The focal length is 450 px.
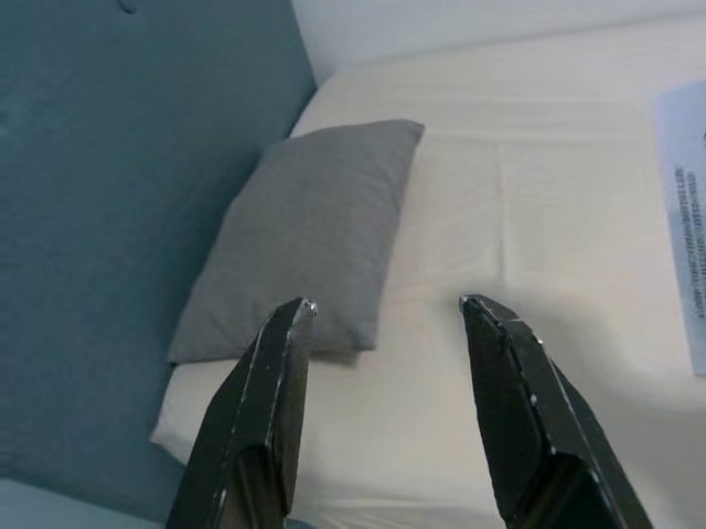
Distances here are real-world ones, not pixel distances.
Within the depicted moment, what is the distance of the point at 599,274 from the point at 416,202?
0.855 ft

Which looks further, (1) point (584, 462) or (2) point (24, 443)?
(2) point (24, 443)

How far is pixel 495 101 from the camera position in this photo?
0.781 meters

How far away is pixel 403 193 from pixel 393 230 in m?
0.079

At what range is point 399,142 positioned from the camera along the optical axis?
63.6cm

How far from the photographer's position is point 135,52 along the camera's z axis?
0.500 metres

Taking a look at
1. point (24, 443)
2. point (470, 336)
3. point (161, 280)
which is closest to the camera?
point (470, 336)

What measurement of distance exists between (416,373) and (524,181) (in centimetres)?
32.1

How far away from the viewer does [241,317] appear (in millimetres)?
485

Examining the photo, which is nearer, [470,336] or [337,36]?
[470,336]

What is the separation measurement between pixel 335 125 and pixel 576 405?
815 millimetres

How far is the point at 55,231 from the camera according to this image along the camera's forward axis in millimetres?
413

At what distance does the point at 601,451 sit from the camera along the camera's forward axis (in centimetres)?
6.7

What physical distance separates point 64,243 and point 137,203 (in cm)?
10.2

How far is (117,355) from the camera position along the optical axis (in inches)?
19.18

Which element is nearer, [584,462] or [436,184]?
[584,462]

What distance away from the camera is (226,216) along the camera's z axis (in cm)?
57.4

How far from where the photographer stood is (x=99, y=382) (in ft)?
1.528

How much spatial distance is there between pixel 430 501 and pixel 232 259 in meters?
0.323

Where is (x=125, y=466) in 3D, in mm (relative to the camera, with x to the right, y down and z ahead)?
(-257, 222, 504)

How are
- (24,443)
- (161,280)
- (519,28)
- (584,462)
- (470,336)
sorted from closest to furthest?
(584,462), (470,336), (24,443), (161,280), (519,28)

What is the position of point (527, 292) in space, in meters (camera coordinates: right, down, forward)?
(0.186, 0.029, 0.496)

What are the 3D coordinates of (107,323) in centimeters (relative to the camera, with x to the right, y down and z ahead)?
(-26.0, 6.0, 47.3)
